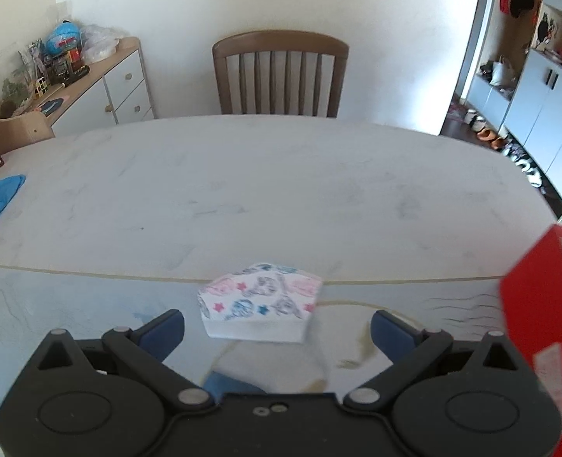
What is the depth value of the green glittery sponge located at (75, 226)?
not found
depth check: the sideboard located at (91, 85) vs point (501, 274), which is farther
the sideboard located at (91, 85)
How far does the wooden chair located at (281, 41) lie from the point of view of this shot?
74.9cm
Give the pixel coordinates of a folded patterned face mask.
(261, 301)
